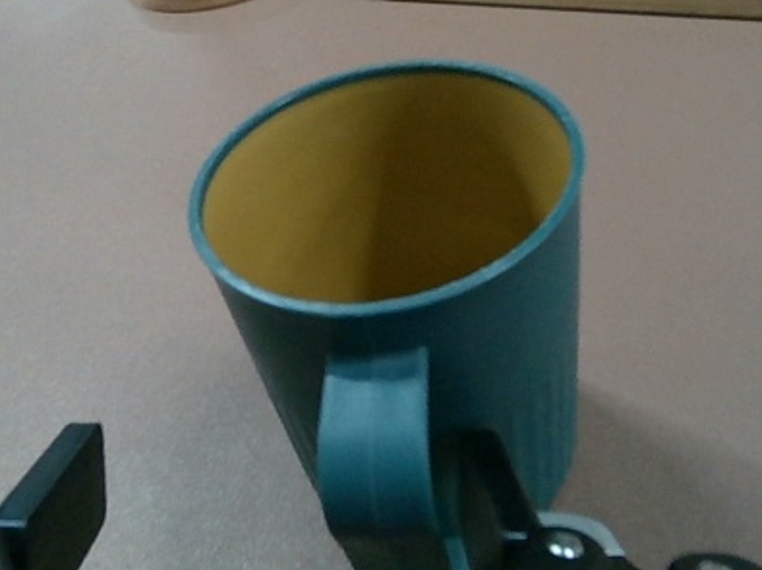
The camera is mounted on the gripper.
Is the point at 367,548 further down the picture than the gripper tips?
Yes.
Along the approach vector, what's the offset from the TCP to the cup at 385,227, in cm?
In the gripper's forward direction, the gap from the tips to the cup at 385,227 measures 4.9 centimetres.
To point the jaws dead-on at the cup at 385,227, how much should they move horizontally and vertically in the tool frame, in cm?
The alignment correction needed for the cup at 385,227 in the gripper's frame is 2.6 centimetres right and 5.0 centimetres up.
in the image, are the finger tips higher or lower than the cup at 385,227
The finger tips are lower in the image.
